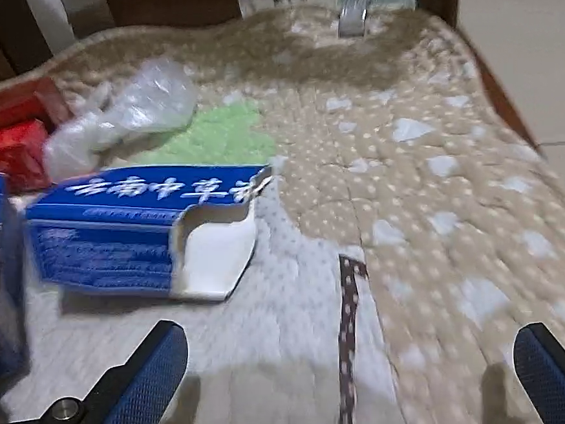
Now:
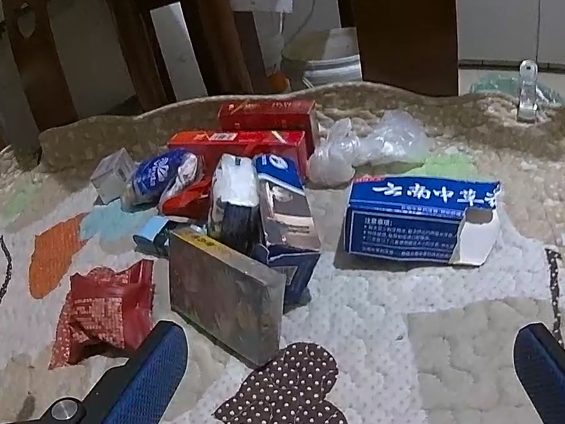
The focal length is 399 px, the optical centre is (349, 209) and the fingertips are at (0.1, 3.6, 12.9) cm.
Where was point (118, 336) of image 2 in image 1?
out of view
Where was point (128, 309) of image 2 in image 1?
out of view
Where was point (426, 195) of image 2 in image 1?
[137, 190]
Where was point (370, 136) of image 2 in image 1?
[116, 105]
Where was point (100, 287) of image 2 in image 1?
out of view
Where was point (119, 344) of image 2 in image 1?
out of view
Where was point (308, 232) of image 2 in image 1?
out of view
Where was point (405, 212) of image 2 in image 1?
[95, 218]
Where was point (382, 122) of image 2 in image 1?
[138, 79]
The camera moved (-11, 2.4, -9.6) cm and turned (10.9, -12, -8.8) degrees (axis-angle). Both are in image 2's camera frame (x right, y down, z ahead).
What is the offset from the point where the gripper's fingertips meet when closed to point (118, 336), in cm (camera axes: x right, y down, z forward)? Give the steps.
Match in image 1: out of view, so can't triangulate
Estimated depth: about 21.1 cm
Right of the camera: about -14.5 cm
Down from the camera: about 8.0 cm
From the fingertips = (right, down, depth) - fingertips = (-14.5, 8.0, 21.1) - (0.1, 3.6, 12.9) = (-14.6, 4.4, 8.2) cm
Would the fingertips close on that exact spot? no
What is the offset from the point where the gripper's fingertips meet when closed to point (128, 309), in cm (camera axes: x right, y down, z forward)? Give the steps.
Match in image 1: out of view, so can't triangulate
Estimated depth: about 22.3 cm
Right of the camera: about -14.2 cm
Down from the camera: about 6.4 cm
From the fingertips = (right, down, depth) - fingertips = (-14.2, 6.4, 22.3) - (0.1, 3.6, 12.9) = (-14.3, 2.8, 9.4) cm
Would the fingertips close on that exact spot? no
